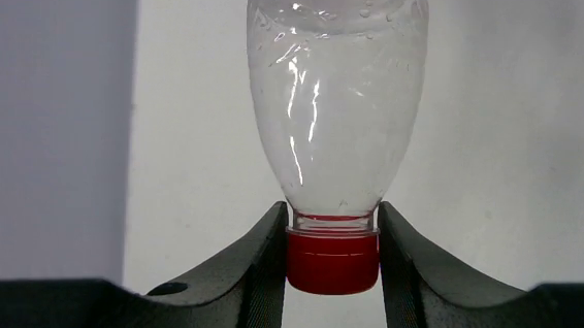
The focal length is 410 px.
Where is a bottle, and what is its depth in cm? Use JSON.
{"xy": [337, 10], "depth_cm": 10.9}
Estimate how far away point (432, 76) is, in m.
0.271
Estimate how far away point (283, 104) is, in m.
0.113
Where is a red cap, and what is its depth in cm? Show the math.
Location: (324, 265)
Edge pixels: (287, 263), (377, 265)
Size in the image = √((377 − 287)² + (265 − 263)²) = 90 px
Physical size ≈ 2.7 cm
Distance from the camera = focal length × physical size ÷ size in the image = 410 × 2.7 ÷ 90 = 12.3 cm
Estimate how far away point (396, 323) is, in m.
0.107
